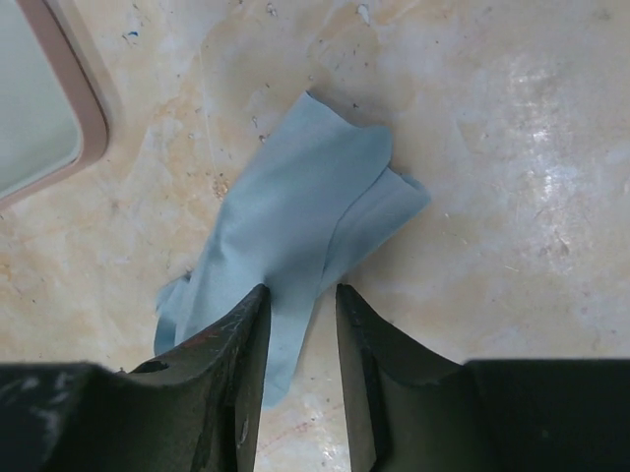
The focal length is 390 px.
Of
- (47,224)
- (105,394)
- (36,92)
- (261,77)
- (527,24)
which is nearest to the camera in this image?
(105,394)

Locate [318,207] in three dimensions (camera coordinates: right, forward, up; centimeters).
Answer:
(0.1, 13.6, 1.1)

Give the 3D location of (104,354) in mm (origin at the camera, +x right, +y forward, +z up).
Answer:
(-109, 198, -60)

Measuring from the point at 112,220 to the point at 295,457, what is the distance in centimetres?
14.2

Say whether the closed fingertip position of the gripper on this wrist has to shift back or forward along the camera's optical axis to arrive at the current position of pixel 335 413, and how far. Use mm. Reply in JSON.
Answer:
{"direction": "forward", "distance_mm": 24}

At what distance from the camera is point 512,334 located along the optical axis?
0.140 metres

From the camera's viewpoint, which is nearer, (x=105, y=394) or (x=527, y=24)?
(x=105, y=394)

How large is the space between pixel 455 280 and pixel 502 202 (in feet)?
0.105

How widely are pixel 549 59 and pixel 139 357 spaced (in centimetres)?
20.8

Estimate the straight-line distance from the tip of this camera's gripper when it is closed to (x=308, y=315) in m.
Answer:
0.010

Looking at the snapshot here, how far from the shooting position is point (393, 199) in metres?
0.127

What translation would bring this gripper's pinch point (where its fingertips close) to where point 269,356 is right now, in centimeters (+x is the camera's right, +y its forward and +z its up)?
(-1.6, 1.6, -3.0)

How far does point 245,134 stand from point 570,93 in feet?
0.341

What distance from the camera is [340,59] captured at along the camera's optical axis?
0.124m

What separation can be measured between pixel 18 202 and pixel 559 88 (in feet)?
0.727

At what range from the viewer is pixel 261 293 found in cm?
13.3

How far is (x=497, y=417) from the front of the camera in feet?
0.103

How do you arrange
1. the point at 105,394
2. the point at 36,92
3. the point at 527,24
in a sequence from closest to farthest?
the point at 105,394 < the point at 527,24 < the point at 36,92

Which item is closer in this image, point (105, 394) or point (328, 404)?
point (105, 394)

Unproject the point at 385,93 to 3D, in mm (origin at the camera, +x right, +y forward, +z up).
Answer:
(23, 124, 47)

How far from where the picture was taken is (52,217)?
0.576 feet

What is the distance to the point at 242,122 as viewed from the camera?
0.139m

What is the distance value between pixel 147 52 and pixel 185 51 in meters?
0.016

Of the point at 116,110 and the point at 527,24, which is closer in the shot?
the point at 527,24

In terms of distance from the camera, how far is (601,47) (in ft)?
0.350

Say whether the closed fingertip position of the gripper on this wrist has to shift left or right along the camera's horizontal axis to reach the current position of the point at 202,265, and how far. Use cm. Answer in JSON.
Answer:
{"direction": "left", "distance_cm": 4.2}

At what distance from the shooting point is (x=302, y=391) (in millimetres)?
173
